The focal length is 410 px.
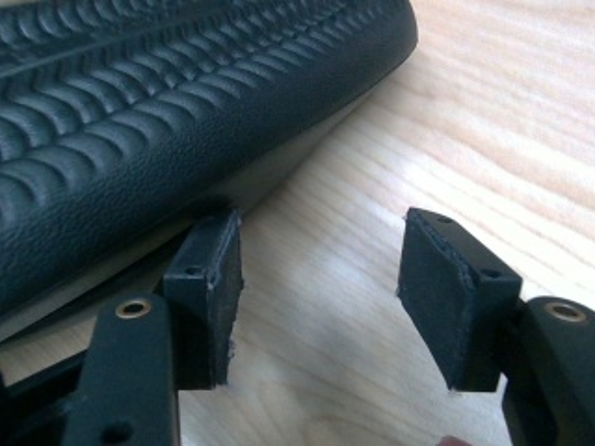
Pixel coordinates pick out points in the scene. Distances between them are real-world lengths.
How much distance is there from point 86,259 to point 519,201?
5.38 inches

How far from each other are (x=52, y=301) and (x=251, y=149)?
5.2 centimetres

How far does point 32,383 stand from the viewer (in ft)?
0.20

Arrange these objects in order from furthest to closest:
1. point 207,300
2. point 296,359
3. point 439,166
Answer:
point 439,166 > point 296,359 > point 207,300

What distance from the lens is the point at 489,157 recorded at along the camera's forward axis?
0.15 m

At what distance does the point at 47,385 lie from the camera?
6.1 centimetres

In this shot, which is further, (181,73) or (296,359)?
(296,359)

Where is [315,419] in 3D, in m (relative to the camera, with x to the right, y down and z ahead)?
(0.005, 0.053, 0.108)

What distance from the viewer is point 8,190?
0.07 metres

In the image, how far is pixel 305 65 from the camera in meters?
0.11

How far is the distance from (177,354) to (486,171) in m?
0.13

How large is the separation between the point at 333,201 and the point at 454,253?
0.224 ft

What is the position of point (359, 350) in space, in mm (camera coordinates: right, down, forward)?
(18, 37, 117)

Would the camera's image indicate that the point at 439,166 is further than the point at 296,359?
Yes

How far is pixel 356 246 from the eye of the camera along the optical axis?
5.27 inches

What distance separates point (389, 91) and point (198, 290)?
13.3 cm

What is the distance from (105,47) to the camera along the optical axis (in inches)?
3.74

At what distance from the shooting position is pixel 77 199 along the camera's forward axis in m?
0.07

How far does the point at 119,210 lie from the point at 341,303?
73 mm

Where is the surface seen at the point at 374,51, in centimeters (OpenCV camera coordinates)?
(2.6, -5.8, 13.7)

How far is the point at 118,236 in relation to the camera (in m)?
0.07

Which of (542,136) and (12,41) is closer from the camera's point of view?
(12,41)

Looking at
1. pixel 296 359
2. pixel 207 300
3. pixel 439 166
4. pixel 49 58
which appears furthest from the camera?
pixel 439 166
